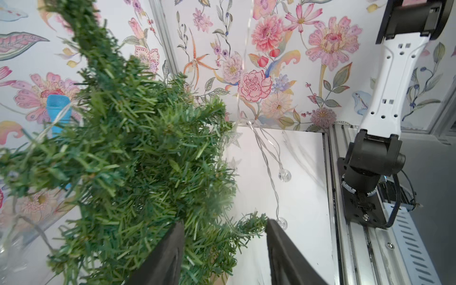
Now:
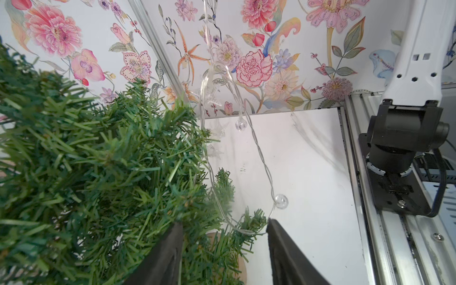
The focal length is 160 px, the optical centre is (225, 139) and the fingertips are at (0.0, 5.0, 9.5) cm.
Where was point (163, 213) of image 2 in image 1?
[188, 183]
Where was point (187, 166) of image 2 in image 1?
[212, 148]
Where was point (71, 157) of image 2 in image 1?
[130, 122]
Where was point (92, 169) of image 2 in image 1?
[139, 136]
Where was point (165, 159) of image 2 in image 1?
[196, 140]
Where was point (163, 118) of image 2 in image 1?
[204, 109]
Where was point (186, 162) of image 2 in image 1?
[210, 145]
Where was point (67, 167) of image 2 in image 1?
[127, 129]
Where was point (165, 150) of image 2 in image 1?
[194, 134]
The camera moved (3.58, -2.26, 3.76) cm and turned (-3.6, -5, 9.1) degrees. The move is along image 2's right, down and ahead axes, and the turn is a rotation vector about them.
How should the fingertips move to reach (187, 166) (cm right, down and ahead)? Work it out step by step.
Match in image 1: (212, 148)
Lens distortion: small
Corrected for the turn = (212, 148) rotated by (3.6, 5, -9.1) degrees = (227, 139)
Disparity in x = 227 - 187 = 40 px
Pixels from centre = 227 - 225 = 2 px
Depth = (focal length · move right - pixels from centre · move ahead) / disparity = (160 · 3.58 - 2 · 3.76) / 40 = (572.8 - 7.52) / 40 = 565.28 / 40 = 14.1 cm
Right of the camera ≈ -3.3 cm
Down from the camera ≈ 2.2 cm
Offset = (right, down, depth) - fingertips = (-3.3, 2.2, 14.1) - (0.0, 5.0, 9.5) = (-3.3, -2.8, 4.6) cm
Would the fingertips close on that exact spot? no
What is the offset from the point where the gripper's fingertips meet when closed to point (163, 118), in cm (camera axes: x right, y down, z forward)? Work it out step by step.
Match in image 1: (204, 109)
Lens distortion: small
Corrected for the turn = (204, 109) rotated by (3.6, 5, -9.1) degrees = (213, 101)
Disparity in x = 213 - 163 = 50 px
Pixels from centre = 213 - 225 = -12 px
Depth = (focal length · move right - pixels from centre · move ahead) / disparity = (160 · 3.58 - (-12) · 3.76) / 50 = (572.8 - (-45.12)) / 50 = 617.92 / 50 = 12.4 cm
Right of the camera = (x - centre x) · depth / focal length = (163 - 225) · 12.4 / 160 = -4.8 cm
Down from the camera = (y - centre y) · depth / focal length = (118 - 139) · 12.4 / 160 = -1.6 cm
Offset = (right, down, depth) - fingertips = (-4.8, -1.6, 12.4) - (0.0, 5.0, 9.5) = (-4.8, -6.6, 2.9) cm
Would the fingertips close on that exact spot? no
